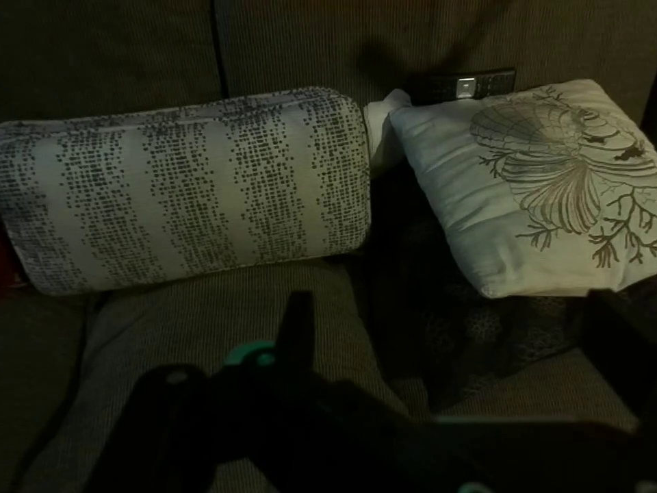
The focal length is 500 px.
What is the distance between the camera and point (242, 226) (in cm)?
80.8

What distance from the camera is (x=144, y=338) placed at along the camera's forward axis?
31.78 inches

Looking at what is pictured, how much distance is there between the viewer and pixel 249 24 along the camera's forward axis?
2.669ft

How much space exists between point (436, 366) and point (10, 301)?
0.75 metres

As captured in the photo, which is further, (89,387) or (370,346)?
(370,346)

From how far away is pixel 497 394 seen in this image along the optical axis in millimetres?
767

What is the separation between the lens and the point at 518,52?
89.0 centimetres

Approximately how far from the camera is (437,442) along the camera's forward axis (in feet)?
0.26

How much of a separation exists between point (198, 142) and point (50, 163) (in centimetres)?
20.9

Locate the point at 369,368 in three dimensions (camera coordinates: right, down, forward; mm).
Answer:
(67, 196, 798)

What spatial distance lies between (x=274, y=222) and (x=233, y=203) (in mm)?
73

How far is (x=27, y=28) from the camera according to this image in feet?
2.59

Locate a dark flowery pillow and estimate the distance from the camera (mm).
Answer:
[493, 335], 742 mm

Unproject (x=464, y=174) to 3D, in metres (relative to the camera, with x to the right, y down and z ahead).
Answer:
(0.207, -0.109, 0.754)

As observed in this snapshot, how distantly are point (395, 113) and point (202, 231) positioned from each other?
1.309 ft

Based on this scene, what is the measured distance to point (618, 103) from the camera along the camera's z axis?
976 millimetres

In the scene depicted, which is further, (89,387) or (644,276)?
(89,387)

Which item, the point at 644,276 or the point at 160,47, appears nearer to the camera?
the point at 644,276
